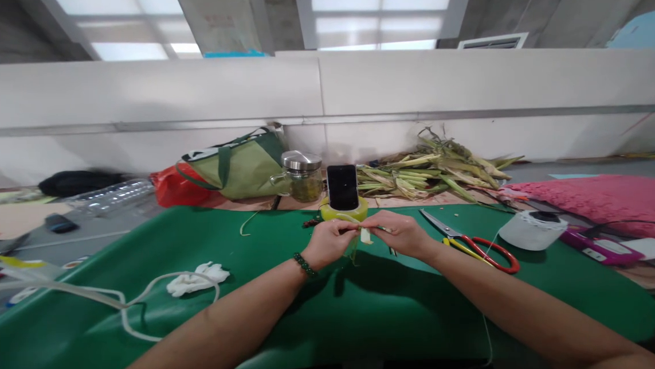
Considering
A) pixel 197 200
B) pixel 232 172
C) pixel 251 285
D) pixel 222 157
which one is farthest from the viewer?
pixel 197 200

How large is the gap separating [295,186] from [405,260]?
1.194 feet

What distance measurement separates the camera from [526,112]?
665 mm

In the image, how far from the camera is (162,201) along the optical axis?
537mm

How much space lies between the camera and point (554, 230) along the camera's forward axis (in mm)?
286

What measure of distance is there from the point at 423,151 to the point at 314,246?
646 mm

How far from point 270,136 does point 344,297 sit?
0.56 m

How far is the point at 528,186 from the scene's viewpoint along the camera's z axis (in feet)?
1.68

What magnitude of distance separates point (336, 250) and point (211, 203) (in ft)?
1.71

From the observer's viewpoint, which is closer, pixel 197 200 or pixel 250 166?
pixel 250 166

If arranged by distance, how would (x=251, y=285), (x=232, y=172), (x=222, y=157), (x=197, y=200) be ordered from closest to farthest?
1. (x=251, y=285)
2. (x=222, y=157)
3. (x=232, y=172)
4. (x=197, y=200)

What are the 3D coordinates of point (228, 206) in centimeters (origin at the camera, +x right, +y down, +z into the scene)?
(-30.5, 9.3, 56.9)

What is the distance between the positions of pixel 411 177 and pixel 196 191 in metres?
0.72

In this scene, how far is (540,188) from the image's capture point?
1.600ft

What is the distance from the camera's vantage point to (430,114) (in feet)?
2.09

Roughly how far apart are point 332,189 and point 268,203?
0.838ft

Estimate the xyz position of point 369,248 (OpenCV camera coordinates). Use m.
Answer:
(0.086, 0.169, 0.342)

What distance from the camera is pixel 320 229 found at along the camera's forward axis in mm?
281

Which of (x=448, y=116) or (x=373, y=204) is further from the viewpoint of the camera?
(x=448, y=116)

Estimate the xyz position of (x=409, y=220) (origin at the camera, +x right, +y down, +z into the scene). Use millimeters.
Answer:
(124, 71, 258)

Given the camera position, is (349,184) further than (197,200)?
No

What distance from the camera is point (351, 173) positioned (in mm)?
447

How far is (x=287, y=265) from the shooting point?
24.5cm
